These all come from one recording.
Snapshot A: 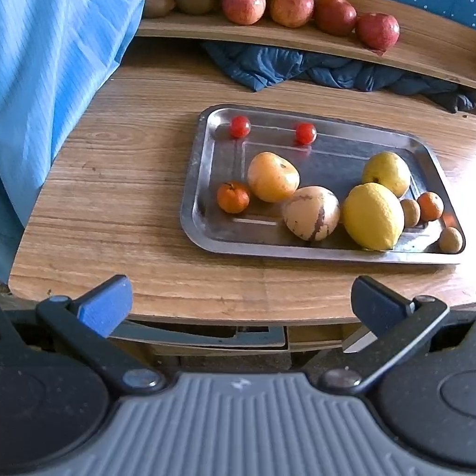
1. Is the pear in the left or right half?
right
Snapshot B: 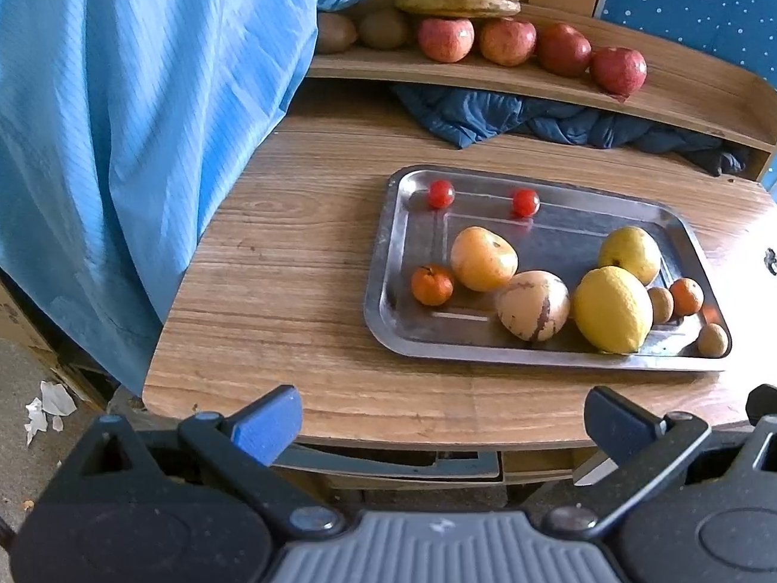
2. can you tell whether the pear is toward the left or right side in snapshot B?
right
